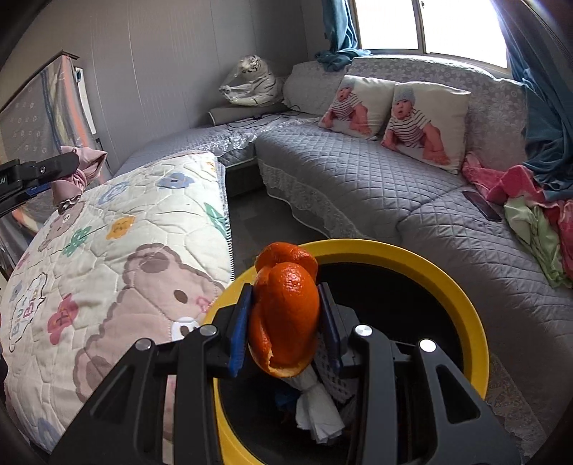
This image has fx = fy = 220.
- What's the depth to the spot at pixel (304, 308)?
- 0.093 meters
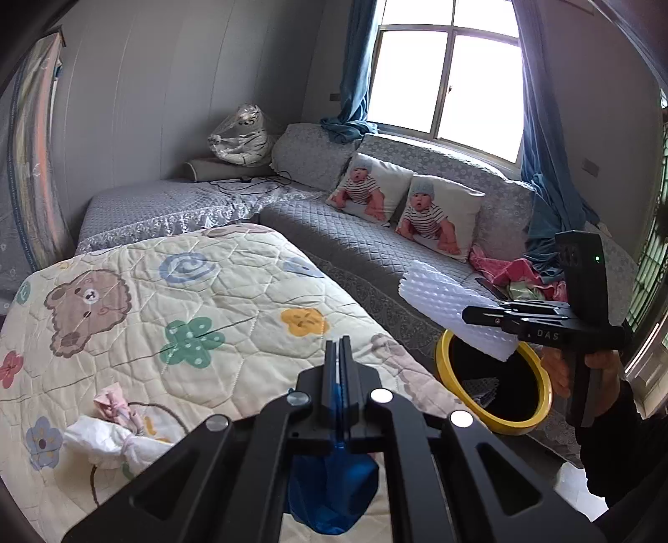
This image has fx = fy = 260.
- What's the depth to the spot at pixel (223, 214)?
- 1.113 meters
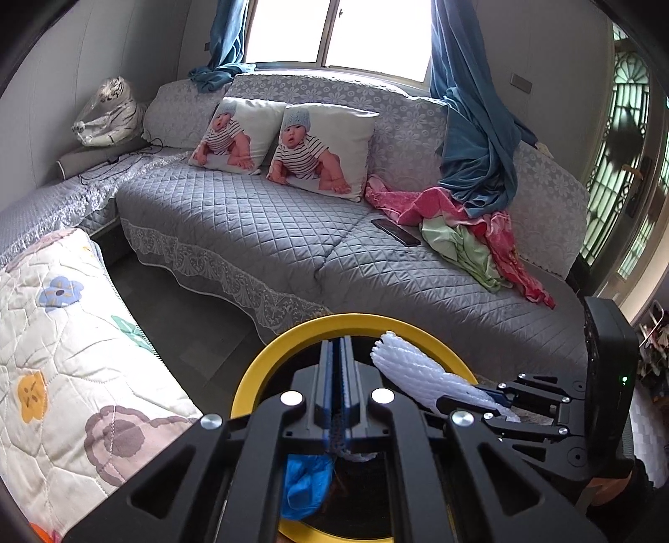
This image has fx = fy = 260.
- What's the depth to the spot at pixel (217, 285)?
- 0.696 meters
